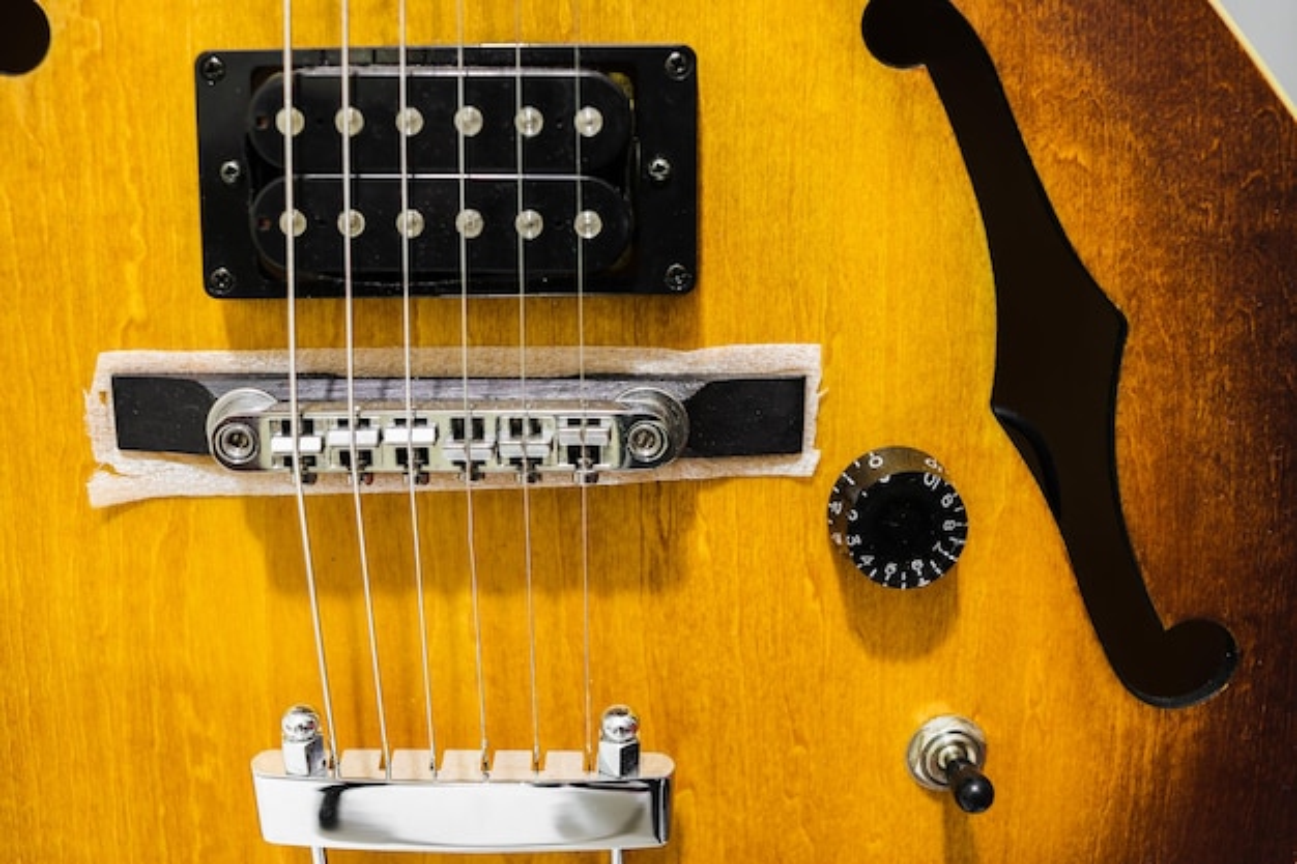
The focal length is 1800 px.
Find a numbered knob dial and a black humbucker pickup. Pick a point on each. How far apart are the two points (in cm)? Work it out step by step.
Numbered knob dial: pixel (898, 516), depth: about 32.5 cm
Black humbucker pickup: pixel (452, 170), depth: about 31.2 cm
Gap in the image plane: about 10.0 cm
Depth gap = 32.5 - 31.2 = 1.3 cm
Total distance = sqrt(gap in the image plane^2 + depth gap^2) = sqrt(10.0^2 + 1.3^2) = 10.1 cm
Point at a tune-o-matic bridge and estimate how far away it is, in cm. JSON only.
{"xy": [458, 423], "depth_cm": 31.5}
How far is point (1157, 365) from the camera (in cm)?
32.5
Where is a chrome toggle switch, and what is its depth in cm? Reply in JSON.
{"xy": [952, 761], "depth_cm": 33.3}
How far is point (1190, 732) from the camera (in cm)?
33.9
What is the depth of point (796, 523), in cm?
33.1
